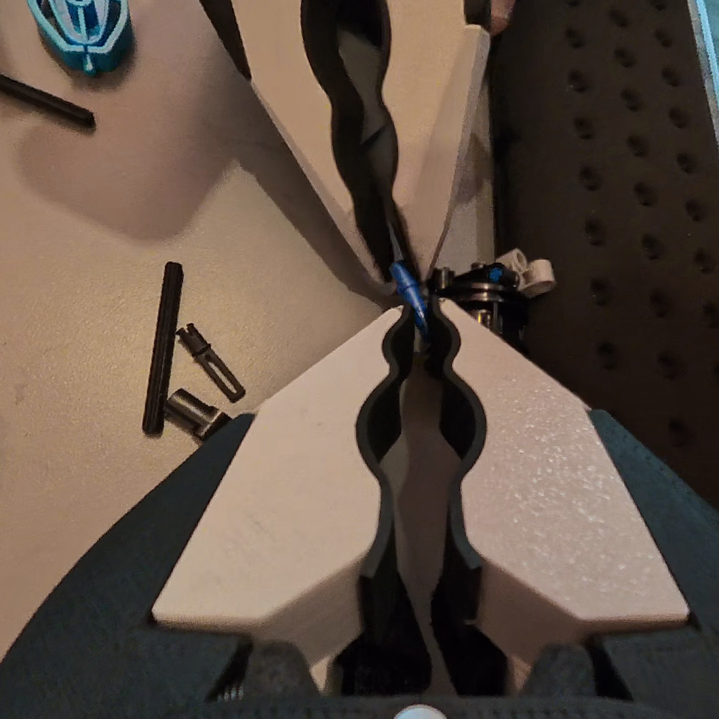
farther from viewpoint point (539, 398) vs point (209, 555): Point (539, 398)
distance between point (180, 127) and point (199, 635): 15.5 centimetres
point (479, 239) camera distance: 18.8 centimetres
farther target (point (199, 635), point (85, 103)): Point (85, 103)
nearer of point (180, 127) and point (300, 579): Point (300, 579)
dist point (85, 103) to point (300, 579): 16.1 centimetres
